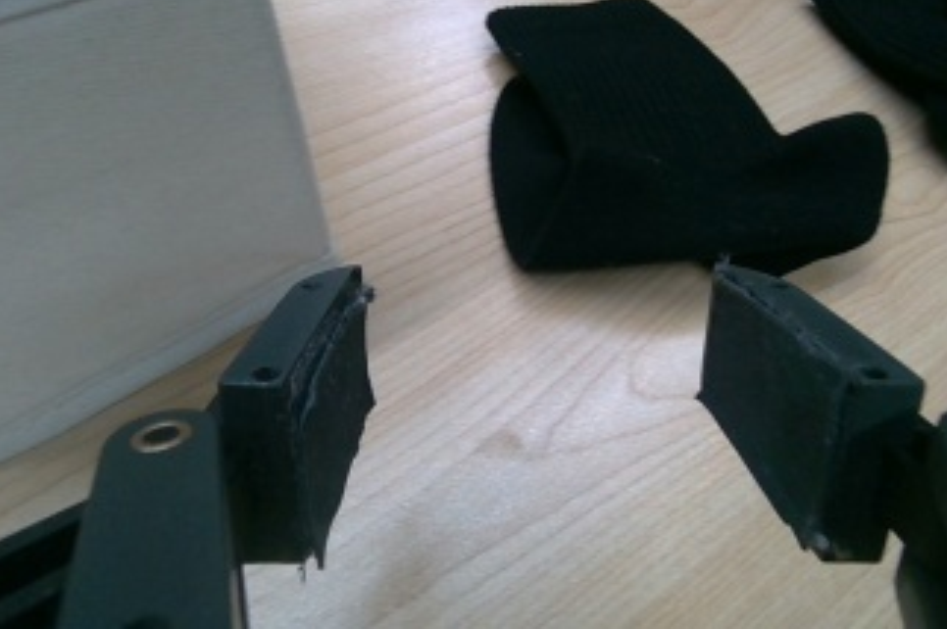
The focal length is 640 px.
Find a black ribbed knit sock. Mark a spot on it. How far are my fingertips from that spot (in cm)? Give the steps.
Where the fingertips would meet: at (525, 319), depth ≈ 11.4 cm
Black ribbed knit sock: at (651, 171), depth ≈ 17.7 cm
Ahead = object depth - fingertip depth = 17.7 - 11.4 = 6.3 cm
Right of the fingertips ≈ 4.0 cm
Down from the fingertips ≈ -3.7 cm
Distance = √(ahead² + right² + down²) = √(6.3² + 4.0² + (-3.7)²) = 8.3 cm
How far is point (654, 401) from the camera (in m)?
0.161
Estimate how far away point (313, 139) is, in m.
0.217
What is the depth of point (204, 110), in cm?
12.1
